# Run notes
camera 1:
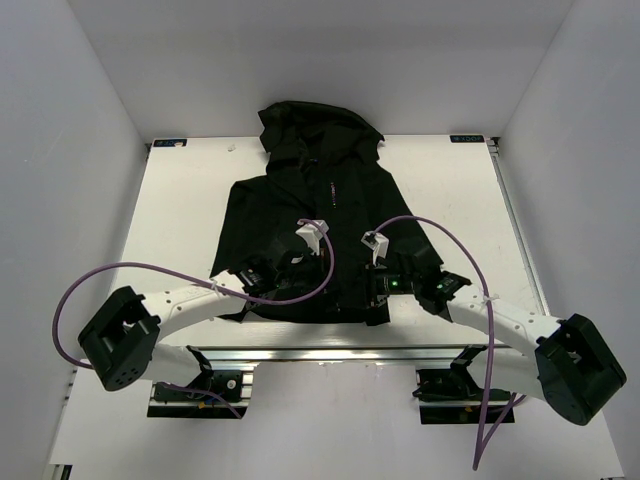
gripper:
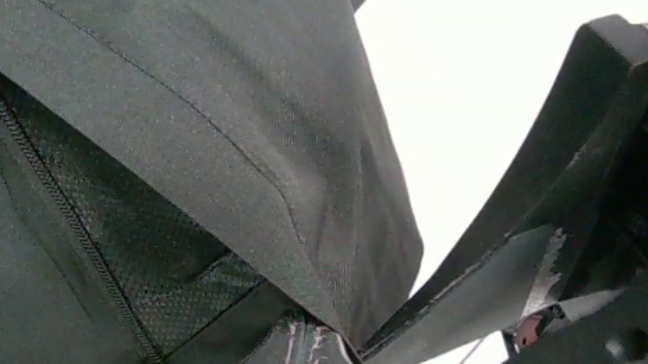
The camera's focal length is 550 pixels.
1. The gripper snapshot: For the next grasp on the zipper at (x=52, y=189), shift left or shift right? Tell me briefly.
Easy: left.
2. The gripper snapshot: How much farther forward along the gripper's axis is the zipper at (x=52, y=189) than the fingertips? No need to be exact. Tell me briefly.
3 in forward.
